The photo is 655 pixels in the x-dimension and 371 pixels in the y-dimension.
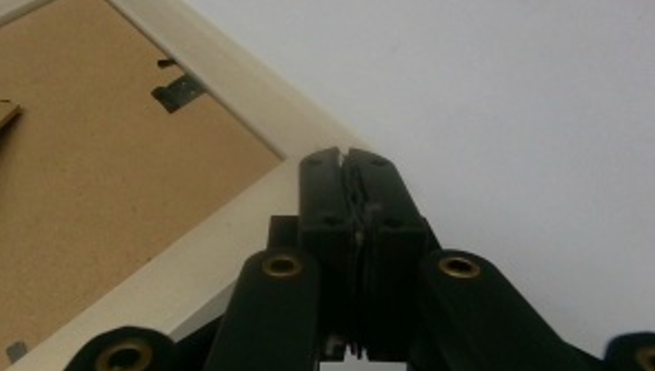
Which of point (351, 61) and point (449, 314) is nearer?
point (449, 314)

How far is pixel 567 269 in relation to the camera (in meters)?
0.164

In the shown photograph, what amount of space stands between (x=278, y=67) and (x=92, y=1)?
0.380 ft

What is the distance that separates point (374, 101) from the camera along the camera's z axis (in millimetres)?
206

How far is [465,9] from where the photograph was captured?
0.238m

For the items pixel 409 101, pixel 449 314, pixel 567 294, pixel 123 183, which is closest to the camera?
pixel 449 314

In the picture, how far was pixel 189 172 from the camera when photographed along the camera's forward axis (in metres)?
0.183

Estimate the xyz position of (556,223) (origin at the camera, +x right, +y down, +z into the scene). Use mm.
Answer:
(79, 13, 174)

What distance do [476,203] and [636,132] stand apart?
7.4 centimetres

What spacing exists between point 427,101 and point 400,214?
133mm

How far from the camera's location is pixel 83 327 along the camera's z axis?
0.144 metres

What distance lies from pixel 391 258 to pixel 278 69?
15.6cm

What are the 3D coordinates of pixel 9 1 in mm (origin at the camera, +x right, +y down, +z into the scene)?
(-172, -100, 245)

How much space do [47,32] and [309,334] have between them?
239 mm

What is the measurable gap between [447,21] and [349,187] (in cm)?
16.9

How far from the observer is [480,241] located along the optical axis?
17.0 centimetres

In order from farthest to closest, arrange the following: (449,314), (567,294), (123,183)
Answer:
(123,183), (567,294), (449,314)

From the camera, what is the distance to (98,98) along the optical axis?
0.205 m

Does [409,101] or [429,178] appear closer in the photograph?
[429,178]

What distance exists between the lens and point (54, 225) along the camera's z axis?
0.557ft

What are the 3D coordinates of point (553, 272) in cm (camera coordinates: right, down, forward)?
(7.4, 2.8, 16.4)

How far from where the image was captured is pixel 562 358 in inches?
2.20

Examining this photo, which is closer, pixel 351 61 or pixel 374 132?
pixel 374 132
